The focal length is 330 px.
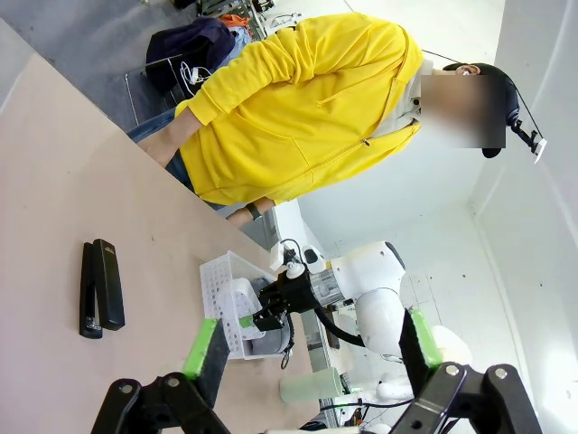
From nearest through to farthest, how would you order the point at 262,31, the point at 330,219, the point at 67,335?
the point at 67,335 → the point at 262,31 → the point at 330,219

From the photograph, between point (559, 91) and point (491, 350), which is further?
point (491, 350)

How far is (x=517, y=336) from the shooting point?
2606 millimetres

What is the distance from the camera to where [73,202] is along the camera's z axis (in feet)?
1.201

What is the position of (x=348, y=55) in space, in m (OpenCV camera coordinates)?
(0.131, -0.371, 0.665)

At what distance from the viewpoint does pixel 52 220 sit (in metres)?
0.324

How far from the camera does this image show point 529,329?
252.4 centimetres

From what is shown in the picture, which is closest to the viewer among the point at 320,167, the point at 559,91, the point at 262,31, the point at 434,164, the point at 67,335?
the point at 67,335

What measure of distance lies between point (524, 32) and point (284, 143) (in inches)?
101.04

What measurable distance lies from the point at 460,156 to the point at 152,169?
3041mm

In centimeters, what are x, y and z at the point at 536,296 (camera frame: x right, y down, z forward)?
(232.2, 70.1, 243.1)

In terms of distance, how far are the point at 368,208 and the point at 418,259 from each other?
0.769 m

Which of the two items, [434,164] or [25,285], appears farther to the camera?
[434,164]

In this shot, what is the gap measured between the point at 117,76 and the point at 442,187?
10.219ft

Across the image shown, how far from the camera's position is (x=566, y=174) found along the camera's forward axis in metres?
1.871

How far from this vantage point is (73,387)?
27.4 cm

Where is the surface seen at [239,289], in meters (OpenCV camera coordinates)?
(-0.110, 0.150, 0.710)

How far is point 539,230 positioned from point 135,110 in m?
3.359

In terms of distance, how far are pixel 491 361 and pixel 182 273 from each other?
3.212 metres

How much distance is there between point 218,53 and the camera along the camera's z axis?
1791mm

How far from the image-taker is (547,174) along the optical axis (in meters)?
2.104

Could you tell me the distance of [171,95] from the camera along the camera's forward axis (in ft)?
7.812

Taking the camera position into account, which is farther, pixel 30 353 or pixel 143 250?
pixel 143 250
